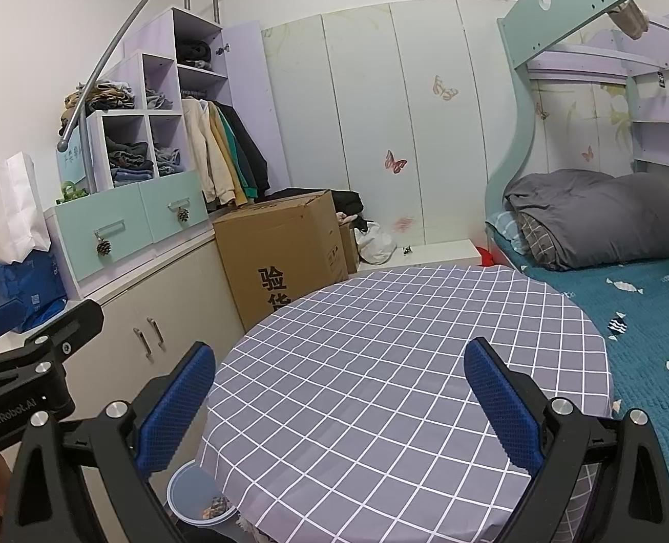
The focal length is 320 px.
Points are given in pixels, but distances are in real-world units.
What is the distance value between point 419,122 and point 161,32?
4.912 ft

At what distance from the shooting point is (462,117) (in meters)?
1.50

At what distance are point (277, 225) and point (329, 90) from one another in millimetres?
974

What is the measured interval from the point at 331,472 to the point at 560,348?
31.5 centimetres

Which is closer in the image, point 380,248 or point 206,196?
point 206,196

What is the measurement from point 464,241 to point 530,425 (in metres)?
1.81

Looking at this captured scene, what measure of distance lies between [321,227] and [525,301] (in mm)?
881

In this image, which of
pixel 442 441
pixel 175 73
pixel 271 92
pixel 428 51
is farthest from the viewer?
pixel 271 92

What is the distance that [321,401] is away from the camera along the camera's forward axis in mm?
358

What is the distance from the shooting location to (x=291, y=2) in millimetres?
1400

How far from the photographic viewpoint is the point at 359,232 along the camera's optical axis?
5.431 ft

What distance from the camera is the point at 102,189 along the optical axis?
849mm

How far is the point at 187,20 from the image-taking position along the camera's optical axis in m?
1.17

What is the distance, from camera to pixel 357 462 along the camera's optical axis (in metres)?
0.26

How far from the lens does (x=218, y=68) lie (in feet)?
5.08

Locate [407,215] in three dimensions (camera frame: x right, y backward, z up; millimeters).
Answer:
(423, -1780, 322)

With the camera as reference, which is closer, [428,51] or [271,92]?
[428,51]

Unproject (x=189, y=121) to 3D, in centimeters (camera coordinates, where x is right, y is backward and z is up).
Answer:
(-68.5, -124.4, 69.2)

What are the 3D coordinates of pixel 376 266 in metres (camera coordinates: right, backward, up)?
(0.217, -1.633, 0.027)

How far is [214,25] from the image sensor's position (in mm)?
1366

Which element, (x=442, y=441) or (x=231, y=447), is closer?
(x=442, y=441)

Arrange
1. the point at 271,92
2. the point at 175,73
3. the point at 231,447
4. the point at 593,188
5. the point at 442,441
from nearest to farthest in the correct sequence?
the point at 442,441 < the point at 231,447 < the point at 593,188 < the point at 175,73 < the point at 271,92

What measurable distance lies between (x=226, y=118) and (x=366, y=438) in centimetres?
161.8
